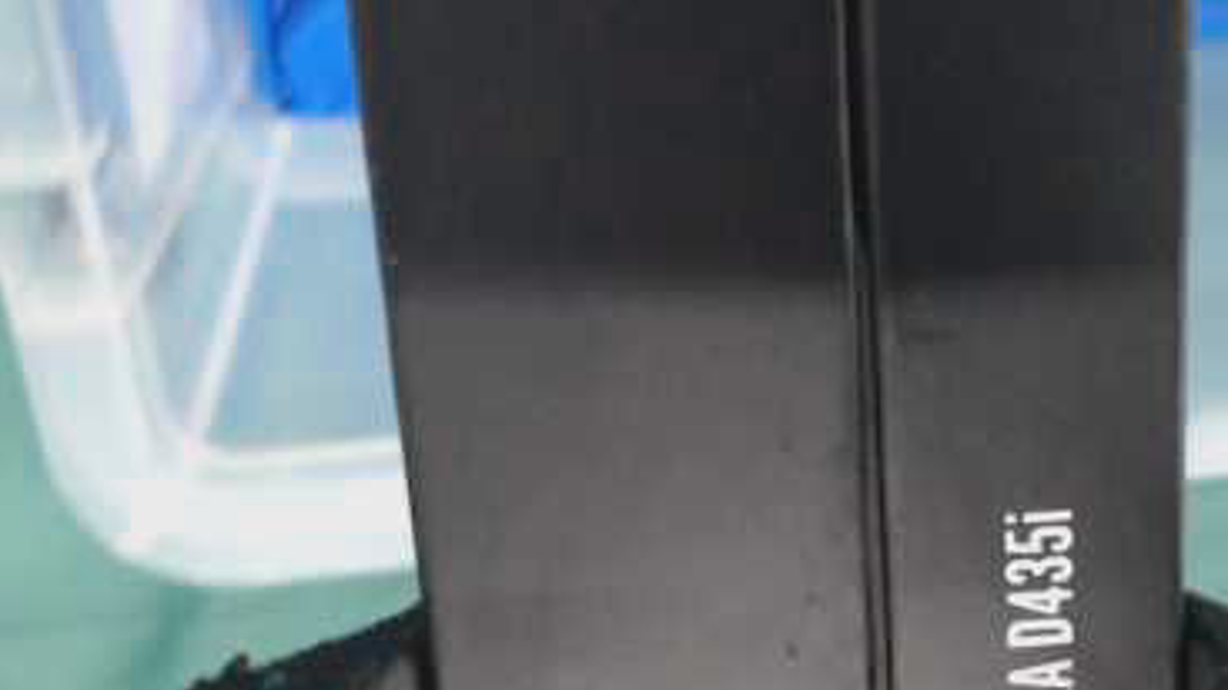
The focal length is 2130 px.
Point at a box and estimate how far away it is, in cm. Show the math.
Location: (798, 617)
Endpoints: (416, 539), (1176, 539)
Span in the image = 1176 − 416 = 760 px
Actual span ≈ 5.2 cm
Distance = focal length × actual span ÷ span in the image = 2130 × 5.2 ÷ 760 = 14.6 cm
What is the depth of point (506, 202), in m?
0.135
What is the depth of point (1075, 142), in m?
0.136
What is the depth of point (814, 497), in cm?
14.4
